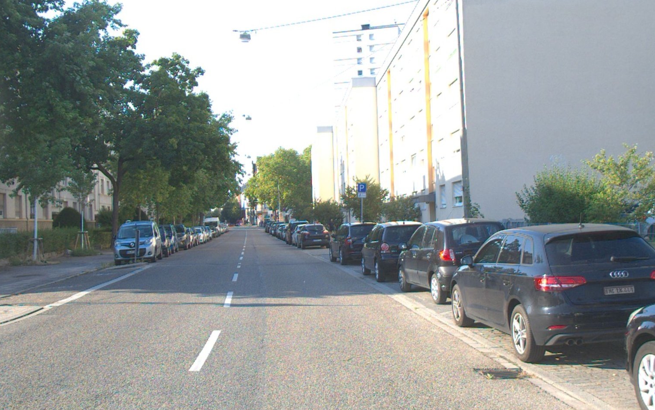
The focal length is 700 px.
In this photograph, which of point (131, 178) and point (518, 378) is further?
point (131, 178)

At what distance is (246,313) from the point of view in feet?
41.7

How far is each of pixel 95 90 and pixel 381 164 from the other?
54766 mm

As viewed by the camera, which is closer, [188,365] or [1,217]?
[188,365]

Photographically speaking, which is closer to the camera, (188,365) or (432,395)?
(432,395)

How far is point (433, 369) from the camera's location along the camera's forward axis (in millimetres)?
7670

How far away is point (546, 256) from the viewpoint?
7647 mm

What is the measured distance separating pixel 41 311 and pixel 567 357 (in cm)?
939

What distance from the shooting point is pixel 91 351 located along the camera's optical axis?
885cm

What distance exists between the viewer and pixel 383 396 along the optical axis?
6475 millimetres

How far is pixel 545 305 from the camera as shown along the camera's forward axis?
7524 millimetres

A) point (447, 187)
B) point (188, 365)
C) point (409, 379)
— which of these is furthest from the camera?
point (447, 187)

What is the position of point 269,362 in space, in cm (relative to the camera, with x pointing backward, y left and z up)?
(-814, 68, -175)

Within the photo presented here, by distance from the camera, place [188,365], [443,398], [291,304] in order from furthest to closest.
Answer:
[291,304]
[188,365]
[443,398]

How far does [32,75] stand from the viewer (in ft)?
62.3

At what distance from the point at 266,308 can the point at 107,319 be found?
10.0 ft

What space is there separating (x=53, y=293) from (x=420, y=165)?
3699 cm

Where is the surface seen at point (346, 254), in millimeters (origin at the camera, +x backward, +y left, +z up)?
(-24577, -657, -1667)

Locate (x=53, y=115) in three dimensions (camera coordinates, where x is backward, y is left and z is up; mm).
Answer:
(-19526, 7680, 2380)

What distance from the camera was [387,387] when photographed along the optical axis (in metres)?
6.87

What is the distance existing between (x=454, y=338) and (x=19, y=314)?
7990 millimetres

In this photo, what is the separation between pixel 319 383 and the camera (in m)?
7.13

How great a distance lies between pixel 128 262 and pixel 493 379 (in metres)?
24.7
